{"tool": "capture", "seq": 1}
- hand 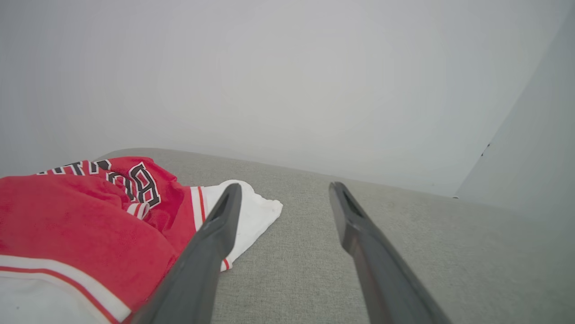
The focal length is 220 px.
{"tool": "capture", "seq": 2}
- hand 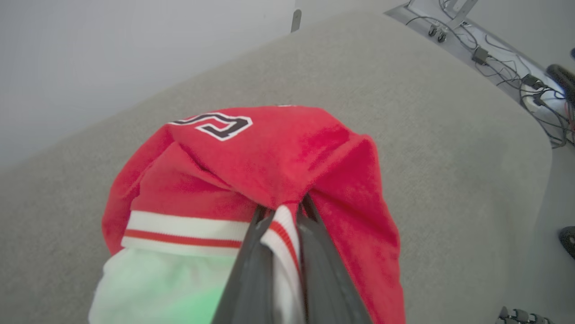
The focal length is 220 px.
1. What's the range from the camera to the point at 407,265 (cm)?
22.2
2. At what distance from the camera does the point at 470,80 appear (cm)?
41.2
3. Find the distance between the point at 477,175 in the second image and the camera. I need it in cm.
29.5
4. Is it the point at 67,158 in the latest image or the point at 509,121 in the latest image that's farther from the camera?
point at 509,121 in the latest image
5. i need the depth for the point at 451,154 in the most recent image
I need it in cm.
30.1
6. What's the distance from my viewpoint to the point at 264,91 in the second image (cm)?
33.0
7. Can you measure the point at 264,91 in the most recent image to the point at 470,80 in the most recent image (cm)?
40.3
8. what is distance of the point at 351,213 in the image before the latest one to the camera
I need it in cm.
8.0
